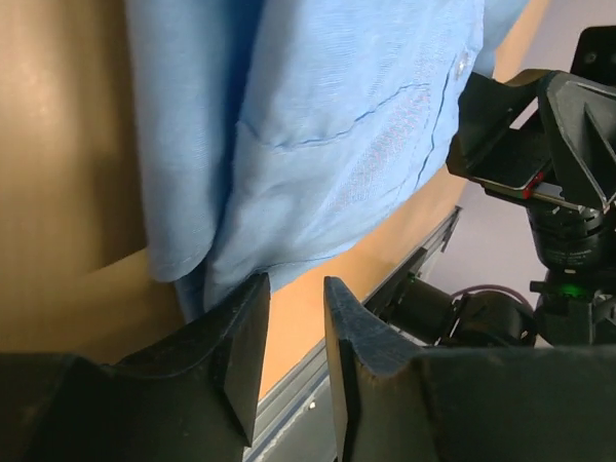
Tell me the distance from the viewpoint to the point at (75, 81). [centimeters] Reply in plain English.
Answer: The depth is 6.7 cm.
Tell me the distance from the viewpoint to the point at (239, 283). [centimeters] Reply in plain English.
Answer: It's about 12.9 cm away.
Need to know the nearer one: the point at (109, 241) or the point at (565, 148). Reply in plain English.
Answer: Pretty sure it's the point at (109, 241).
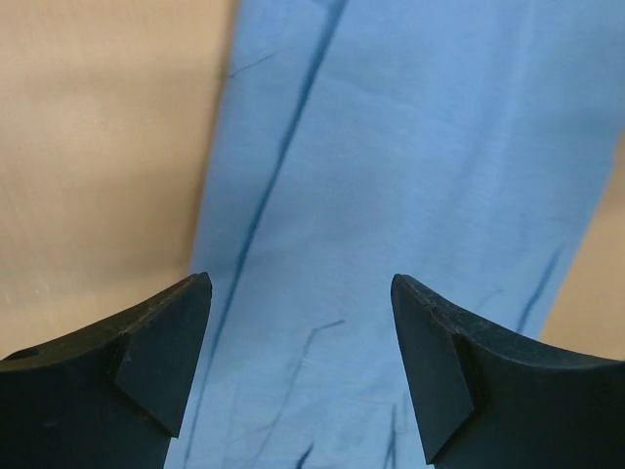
Tell me the distance from the viewpoint to the point at (283, 275). [centimeters] Reply in plain English.
Answer: The depth is 19.6 cm.
Tell me the distance from the viewpoint to the point at (581, 148). [centimeters] Reply in plain English.
Answer: It's about 23.5 cm away.
Need to know the nearer one: the point at (63, 389) or the point at (298, 141). Reply in plain English.
Answer: Pretty sure it's the point at (63, 389).
